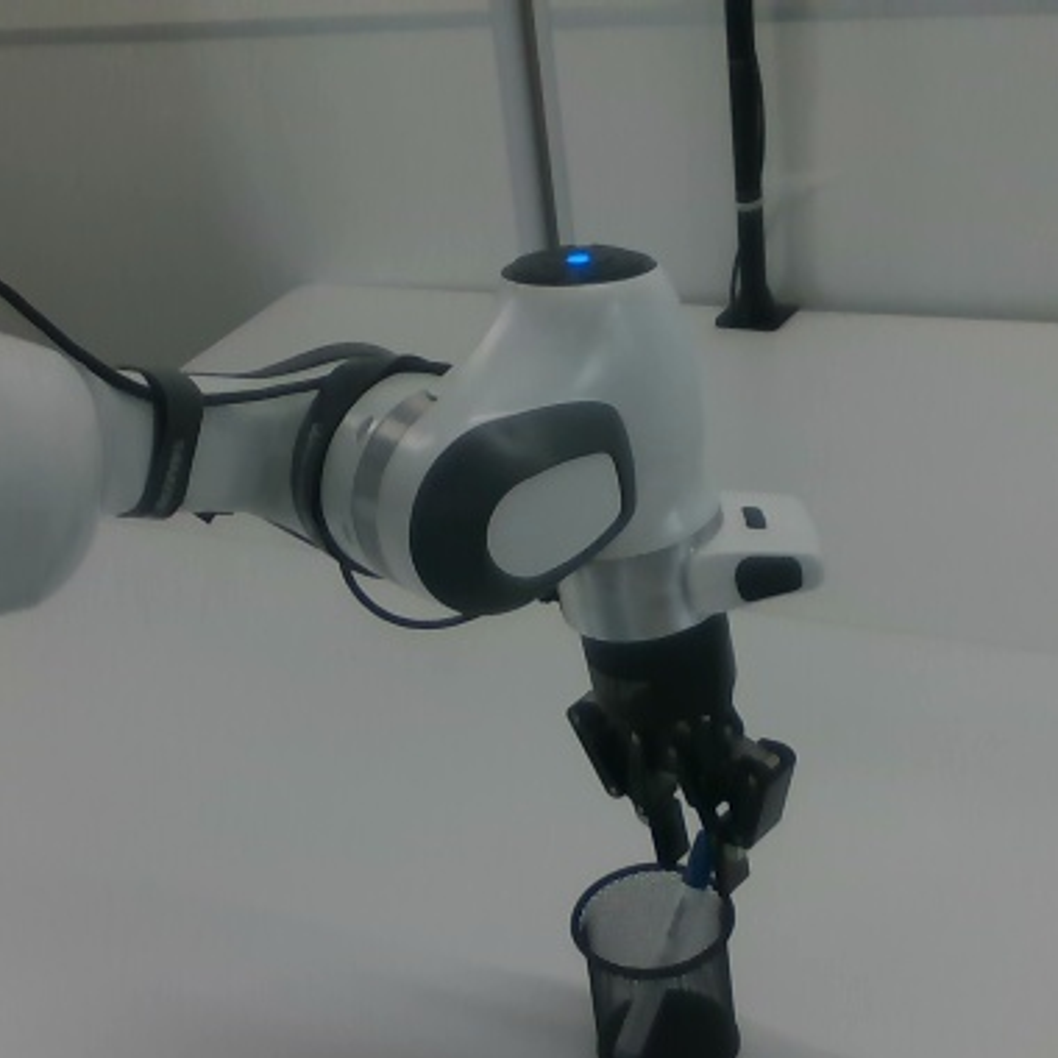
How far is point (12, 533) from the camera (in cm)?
57.3
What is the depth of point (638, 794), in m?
0.918
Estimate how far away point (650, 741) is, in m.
0.885
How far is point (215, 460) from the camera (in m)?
0.752
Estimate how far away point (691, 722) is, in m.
0.851
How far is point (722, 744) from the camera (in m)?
0.848
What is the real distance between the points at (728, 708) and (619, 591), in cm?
10.0
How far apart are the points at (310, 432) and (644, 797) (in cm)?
28.6
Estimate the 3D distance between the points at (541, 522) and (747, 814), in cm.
22.6
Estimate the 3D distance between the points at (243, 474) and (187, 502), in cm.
3.0
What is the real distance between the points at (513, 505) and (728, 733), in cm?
21.1
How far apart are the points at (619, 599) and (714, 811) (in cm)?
14.7
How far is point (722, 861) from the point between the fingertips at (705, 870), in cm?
3.7
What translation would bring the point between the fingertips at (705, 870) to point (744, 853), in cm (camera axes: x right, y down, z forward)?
1.7, -1.3, -3.5
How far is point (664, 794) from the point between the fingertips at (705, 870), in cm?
4.9
